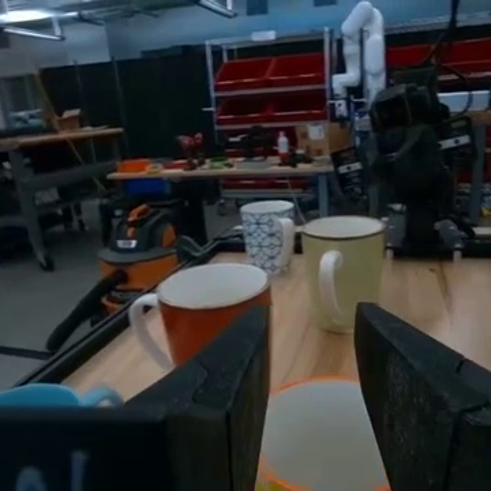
From the camera's angle, does the pale teal mug at [36, 394] head right if it's pushed at the white handle at [333, 258]?
Answer: Yes
For 'the gripper does not have the white handle at [333, 258] on its ___ side' to be inaccurate in the camera view, which word goes in the blank, right or left?
Answer: Right
If we cropped this photo down to only its right half, would the pale teal mug at [36, 394] still be in it?
Answer: No
